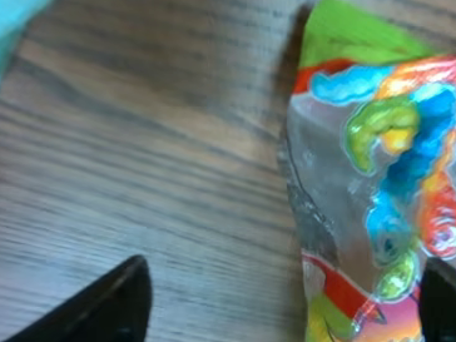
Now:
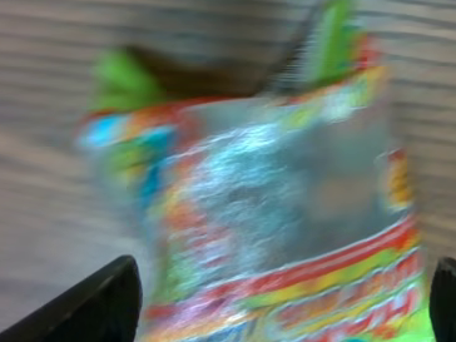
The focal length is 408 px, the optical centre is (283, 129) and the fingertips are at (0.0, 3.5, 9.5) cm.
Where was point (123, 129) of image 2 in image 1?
[377, 84]
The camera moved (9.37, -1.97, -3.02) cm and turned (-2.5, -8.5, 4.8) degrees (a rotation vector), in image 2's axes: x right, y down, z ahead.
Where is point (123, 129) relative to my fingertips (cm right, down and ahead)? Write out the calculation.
In image 1: (377, 84)
Lens distortion: small
Corrected for the turn = (377, 84) rotated by (2.5, 8.5, -4.8) degrees = (439, 53)
Disparity in x = 439 - 123 = 316 px
Pixels from centre = 439 - 283 = 156 px
Depth = (focal length * move right - pixels from centre * move ahead) / disparity = (408 * 9.37 - 156 * (-3.02)) / 316 = (3822.96 - (-471.12)) / 316 = 4294.08 / 316 = 13.6 cm
Right of the camera = (x - centre x) * depth / focal length = (123 - 283) * 13.6 / 408 = -5.3 cm
Down from the camera = (y - centre y) * depth / focal length = (129 - 129) * 13.6 / 408 = 0.0 cm
From the fingertips = (right, down, depth) - fingertips = (-5.3, 0.0, 13.6) - (0.0, 3.5, 9.5) = (-5.3, -3.5, 4.1) cm
Between the fingers? no
